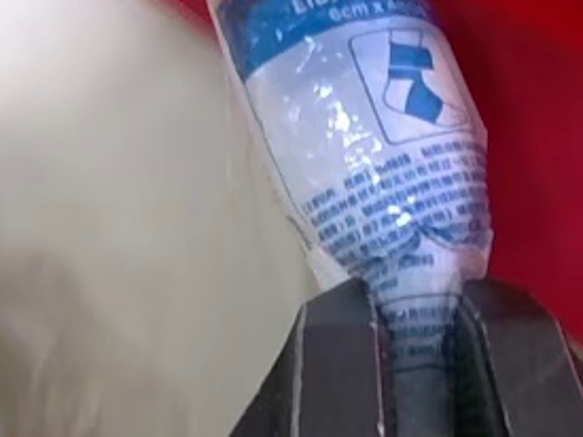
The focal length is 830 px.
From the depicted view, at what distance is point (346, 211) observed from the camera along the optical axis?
9.2 cm

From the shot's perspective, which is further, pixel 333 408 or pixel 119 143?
pixel 119 143

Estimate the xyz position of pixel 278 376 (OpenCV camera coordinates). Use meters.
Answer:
(-0.001, 0.015, 0.078)

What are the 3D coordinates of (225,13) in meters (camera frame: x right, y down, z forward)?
(-0.008, -0.025, 0.101)

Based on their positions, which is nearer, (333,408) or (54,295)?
(333,408)

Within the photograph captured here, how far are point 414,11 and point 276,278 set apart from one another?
0.142 ft

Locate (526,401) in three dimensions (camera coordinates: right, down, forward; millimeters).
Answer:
(20, 16, 69)

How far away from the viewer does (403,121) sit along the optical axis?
0.093m

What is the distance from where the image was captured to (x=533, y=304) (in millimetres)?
86

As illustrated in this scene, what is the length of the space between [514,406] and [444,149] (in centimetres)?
3.4

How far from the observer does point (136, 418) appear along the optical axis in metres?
0.122

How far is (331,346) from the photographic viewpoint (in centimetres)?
8.0

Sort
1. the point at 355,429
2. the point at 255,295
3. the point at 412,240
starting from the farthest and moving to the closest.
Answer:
the point at 255,295 → the point at 412,240 → the point at 355,429

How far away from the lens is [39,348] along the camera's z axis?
0.415ft

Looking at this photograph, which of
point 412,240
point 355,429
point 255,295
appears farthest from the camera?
point 255,295

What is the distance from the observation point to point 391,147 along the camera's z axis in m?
0.092

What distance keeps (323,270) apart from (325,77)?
0.073ft

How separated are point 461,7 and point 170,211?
52mm

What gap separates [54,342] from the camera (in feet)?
0.415

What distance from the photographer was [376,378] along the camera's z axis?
0.074 meters

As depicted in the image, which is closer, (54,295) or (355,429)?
(355,429)

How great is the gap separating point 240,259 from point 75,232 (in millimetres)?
27
